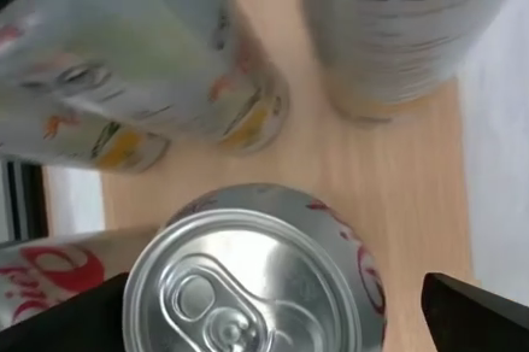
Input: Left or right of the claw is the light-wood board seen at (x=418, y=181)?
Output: Hmm, right.
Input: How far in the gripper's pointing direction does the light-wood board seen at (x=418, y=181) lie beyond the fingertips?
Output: 0.084 metres ahead.
